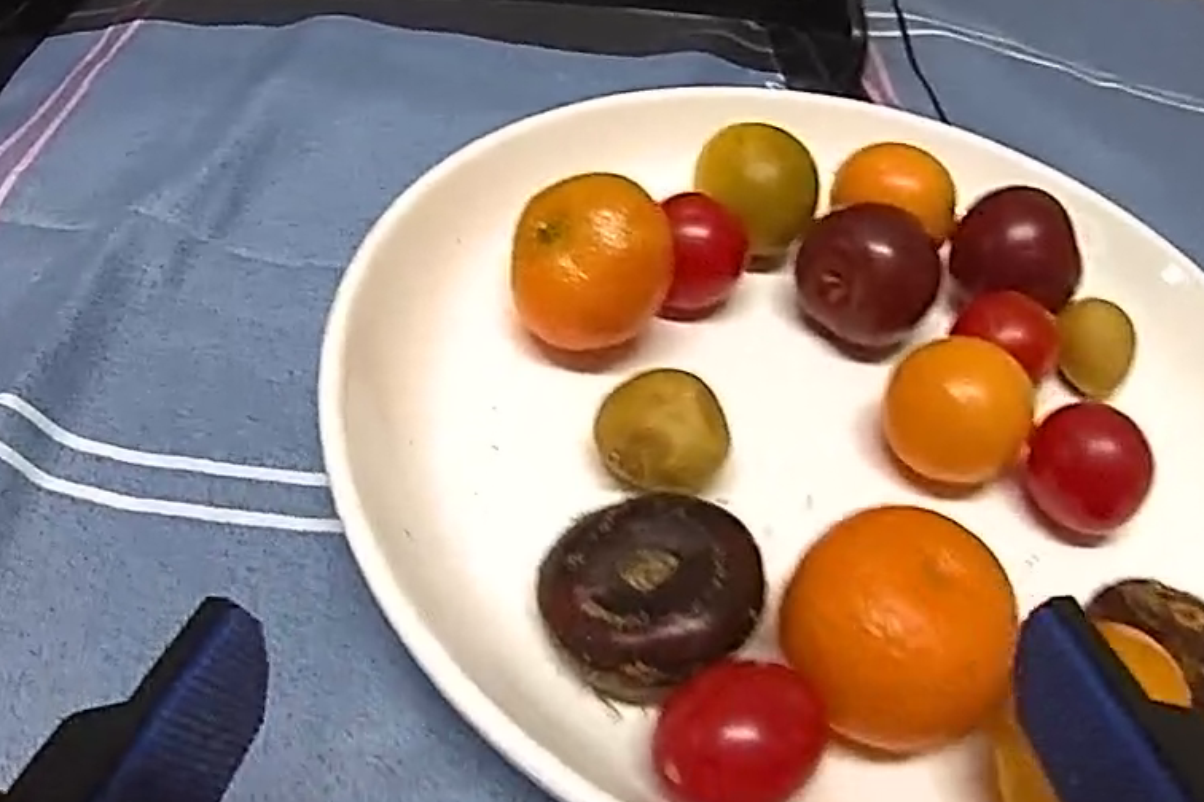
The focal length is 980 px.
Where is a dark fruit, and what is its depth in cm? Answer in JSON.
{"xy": [647, 587], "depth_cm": 17.2}
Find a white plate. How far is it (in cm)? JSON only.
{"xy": [461, 457], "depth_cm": 21.3}
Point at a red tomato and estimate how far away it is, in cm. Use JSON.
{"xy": [744, 731], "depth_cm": 14.5}
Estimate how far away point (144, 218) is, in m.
0.26
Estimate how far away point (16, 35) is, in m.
0.33
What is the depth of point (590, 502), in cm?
21.4
